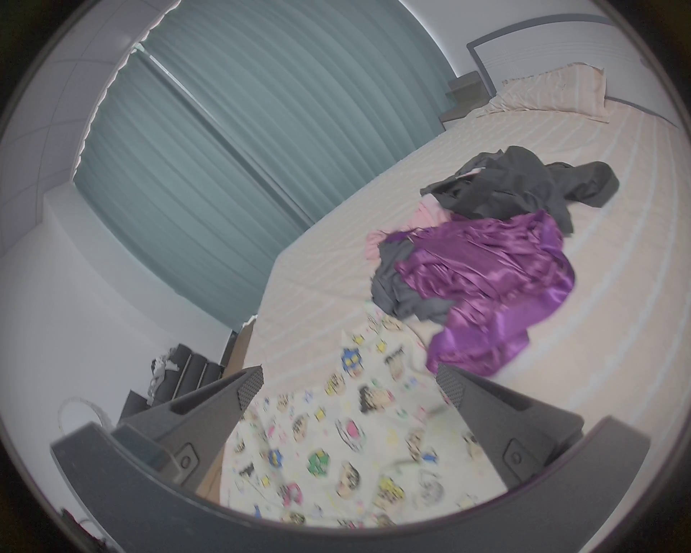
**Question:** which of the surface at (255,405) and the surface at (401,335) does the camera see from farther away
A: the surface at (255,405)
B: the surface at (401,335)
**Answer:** A

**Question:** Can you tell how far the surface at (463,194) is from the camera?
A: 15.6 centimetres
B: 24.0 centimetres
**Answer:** B

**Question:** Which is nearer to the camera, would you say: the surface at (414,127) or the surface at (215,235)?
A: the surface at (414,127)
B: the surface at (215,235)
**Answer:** A

